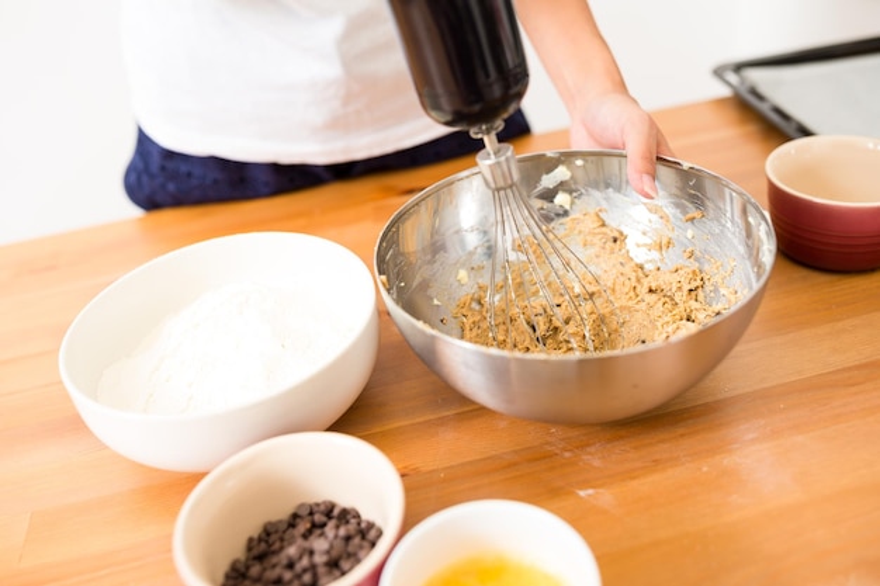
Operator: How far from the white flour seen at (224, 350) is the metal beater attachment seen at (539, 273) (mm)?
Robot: 210mm
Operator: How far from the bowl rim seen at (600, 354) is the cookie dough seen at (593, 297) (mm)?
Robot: 165mm
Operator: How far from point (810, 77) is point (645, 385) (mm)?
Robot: 510mm
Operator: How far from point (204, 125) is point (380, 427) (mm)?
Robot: 372mm
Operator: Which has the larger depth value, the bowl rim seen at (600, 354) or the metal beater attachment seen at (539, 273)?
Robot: the metal beater attachment
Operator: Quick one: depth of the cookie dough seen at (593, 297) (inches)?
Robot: 34.4in
